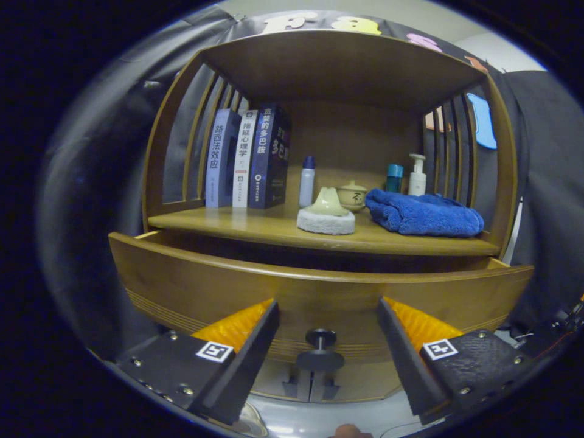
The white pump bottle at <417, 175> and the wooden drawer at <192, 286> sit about 506 mm from each other.
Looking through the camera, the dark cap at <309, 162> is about 443 mm away.
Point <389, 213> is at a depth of 252 mm.
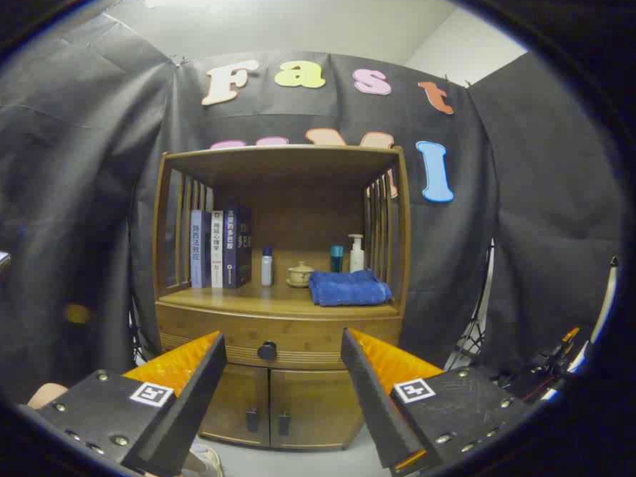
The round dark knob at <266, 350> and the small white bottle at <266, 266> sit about 343 mm from each other.
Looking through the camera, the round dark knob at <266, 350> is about 374 mm away.
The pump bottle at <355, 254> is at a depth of 710 mm.
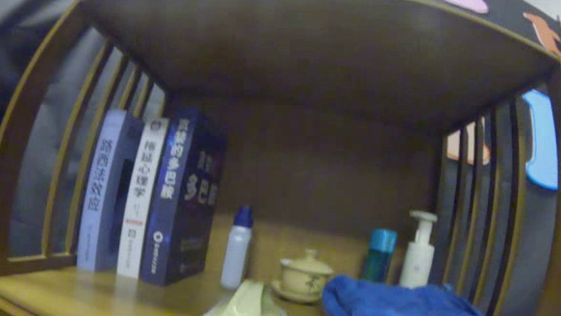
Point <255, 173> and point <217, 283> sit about 226 mm from each other.
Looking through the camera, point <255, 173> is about 551 mm away.
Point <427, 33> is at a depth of 302 mm.
